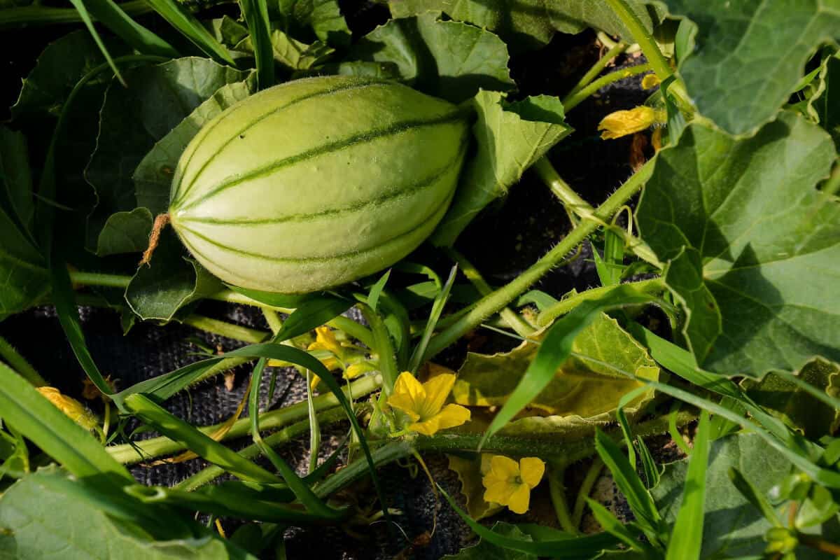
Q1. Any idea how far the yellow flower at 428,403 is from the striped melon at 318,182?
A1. 128 millimeters

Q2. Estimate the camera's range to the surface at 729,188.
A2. 542 millimeters

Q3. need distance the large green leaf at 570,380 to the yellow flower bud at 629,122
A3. 145 millimeters

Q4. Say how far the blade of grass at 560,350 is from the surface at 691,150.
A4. 110 millimeters

